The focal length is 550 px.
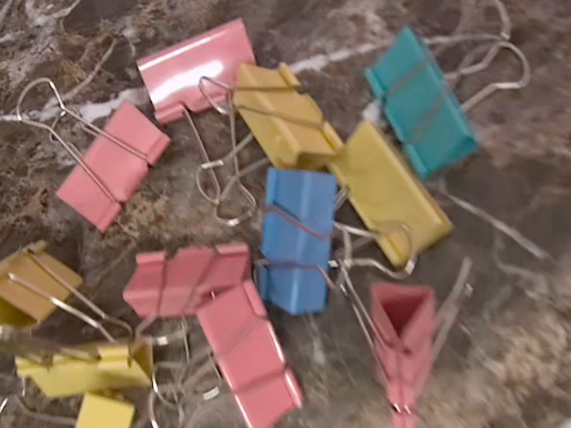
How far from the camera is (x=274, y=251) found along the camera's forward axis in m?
0.221

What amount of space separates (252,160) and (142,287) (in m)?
0.072

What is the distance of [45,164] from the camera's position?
0.887 feet

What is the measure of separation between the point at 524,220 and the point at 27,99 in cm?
24.1

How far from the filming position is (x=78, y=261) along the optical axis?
25.3 cm

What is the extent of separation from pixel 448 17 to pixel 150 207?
153 mm

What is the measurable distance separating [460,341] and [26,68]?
24.4 cm

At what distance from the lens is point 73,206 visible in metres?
0.243

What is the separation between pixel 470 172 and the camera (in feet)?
0.766

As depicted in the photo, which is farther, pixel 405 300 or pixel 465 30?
pixel 465 30

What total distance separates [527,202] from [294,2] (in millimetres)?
134

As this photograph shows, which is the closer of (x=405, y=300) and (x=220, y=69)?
(x=405, y=300)

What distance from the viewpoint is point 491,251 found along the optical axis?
223 mm

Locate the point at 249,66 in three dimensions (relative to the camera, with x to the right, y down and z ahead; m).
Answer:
(-0.016, -0.057, 0.245)

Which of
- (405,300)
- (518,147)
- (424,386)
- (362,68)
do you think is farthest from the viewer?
(362,68)

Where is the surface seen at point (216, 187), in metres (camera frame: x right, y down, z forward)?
(-0.031, -0.010, 0.247)

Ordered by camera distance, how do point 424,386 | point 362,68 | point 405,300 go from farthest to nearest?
1. point 362,68
2. point 424,386
3. point 405,300

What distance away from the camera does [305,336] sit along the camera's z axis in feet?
0.741

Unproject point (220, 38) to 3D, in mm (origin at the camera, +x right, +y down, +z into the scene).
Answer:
(-29, -70, 250)

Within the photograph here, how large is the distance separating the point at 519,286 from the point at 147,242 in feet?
0.520

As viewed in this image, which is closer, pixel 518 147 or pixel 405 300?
pixel 405 300

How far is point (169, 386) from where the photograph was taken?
0.229 m

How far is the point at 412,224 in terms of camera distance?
0.217 metres
